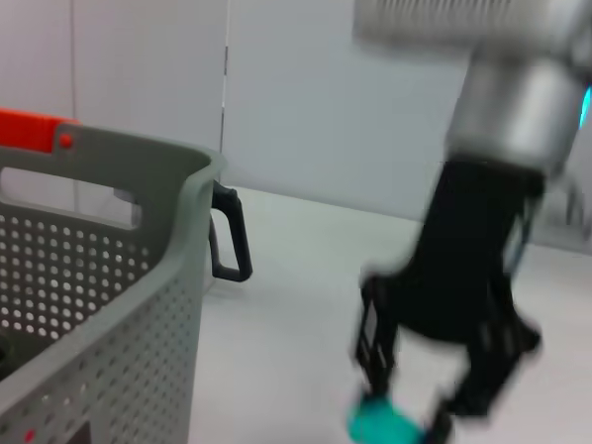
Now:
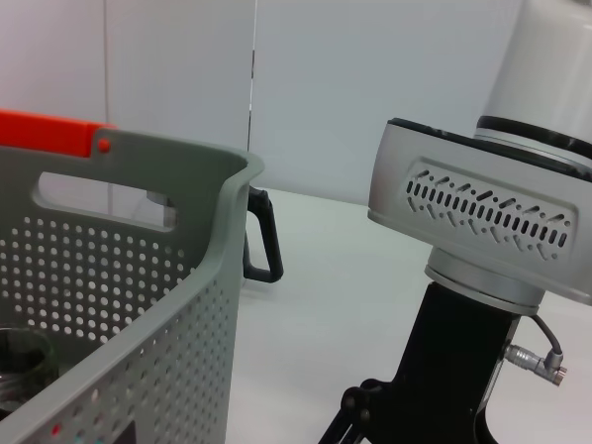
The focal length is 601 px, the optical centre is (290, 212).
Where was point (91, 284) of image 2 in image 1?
[53, 282]
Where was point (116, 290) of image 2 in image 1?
[79, 289]
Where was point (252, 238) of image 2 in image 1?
[222, 236]
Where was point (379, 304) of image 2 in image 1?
[348, 304]
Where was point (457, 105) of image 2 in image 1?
[428, 107]
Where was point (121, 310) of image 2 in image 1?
[84, 309]
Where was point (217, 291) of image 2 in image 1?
[178, 290]
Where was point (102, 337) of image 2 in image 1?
[64, 336]
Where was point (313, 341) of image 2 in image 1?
[280, 340]
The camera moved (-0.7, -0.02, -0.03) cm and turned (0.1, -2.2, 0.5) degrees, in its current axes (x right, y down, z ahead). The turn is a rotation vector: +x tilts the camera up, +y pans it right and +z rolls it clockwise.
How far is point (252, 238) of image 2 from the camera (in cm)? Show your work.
Match in image 1: (222, 236)
Lens distortion: small
Corrected for the turn = (222, 236) rotated by (-0.1, 2.2, -0.5) degrees = (245, 237)
Disparity in x = 245 − 252 = -7 px, too small to triangulate
Estimated depth ≈ 74.0 cm
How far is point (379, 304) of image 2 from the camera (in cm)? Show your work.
Match in image 1: (348, 304)
Lens distortion: small
Corrected for the turn = (348, 304) rotated by (-0.1, 2.2, -0.5) degrees = (372, 305)
Disparity in x = 372 − 379 = -7 px, too small to triangulate
Estimated depth ≈ 61.1 cm
